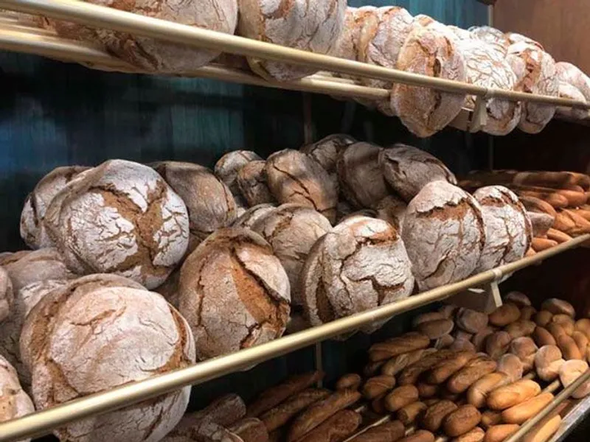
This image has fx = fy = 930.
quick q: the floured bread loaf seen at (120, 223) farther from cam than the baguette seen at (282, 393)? No
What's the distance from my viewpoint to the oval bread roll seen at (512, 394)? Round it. Around 240 cm
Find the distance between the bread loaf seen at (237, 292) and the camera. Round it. Around 164 cm
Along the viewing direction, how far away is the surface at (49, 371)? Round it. Around 145 cm
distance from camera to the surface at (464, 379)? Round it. Around 242 cm
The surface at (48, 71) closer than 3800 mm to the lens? Yes
